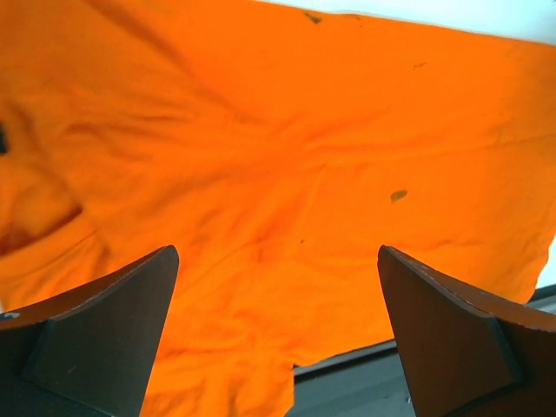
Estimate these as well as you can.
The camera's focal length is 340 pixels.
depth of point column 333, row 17 around 23.8 centimetres
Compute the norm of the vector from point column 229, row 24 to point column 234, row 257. around 16.5 centimetres
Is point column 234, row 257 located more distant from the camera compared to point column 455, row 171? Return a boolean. false
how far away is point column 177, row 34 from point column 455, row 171 around 27.6 centimetres
